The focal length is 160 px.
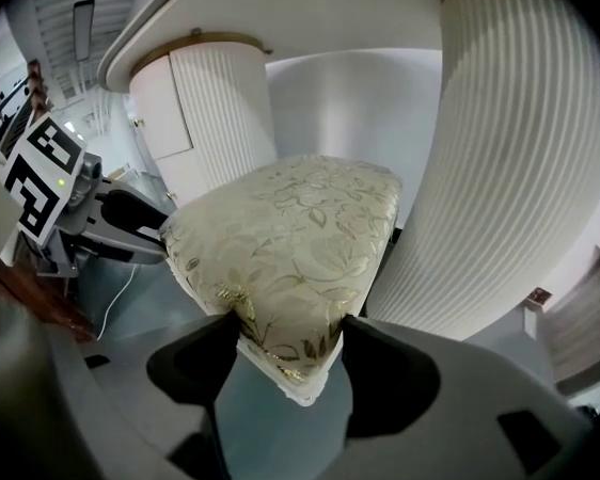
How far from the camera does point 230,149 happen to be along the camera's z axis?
34.3 cm

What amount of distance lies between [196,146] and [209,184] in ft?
0.325

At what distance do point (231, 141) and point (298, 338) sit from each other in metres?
0.421

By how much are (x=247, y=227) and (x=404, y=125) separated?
61.0 centimetres

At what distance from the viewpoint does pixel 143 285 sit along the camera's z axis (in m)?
0.518

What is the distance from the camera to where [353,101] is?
444 mm

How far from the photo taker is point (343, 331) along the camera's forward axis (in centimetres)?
7.9

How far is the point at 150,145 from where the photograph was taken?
283mm

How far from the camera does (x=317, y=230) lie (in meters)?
0.111

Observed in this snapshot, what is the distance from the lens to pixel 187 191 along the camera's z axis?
0.364 m

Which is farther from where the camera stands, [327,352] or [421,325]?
[421,325]

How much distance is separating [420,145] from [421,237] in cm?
42.1

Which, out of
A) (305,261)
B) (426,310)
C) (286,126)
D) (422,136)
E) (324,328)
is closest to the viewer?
(324,328)

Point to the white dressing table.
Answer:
(515, 175)

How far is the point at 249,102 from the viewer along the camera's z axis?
30.6 centimetres

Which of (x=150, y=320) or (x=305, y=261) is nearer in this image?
(x=305, y=261)

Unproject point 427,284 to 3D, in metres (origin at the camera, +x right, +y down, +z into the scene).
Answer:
(0.212, 0.074, 0.227)

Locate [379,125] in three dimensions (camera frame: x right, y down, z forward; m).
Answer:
(0.279, -0.391, 0.456)
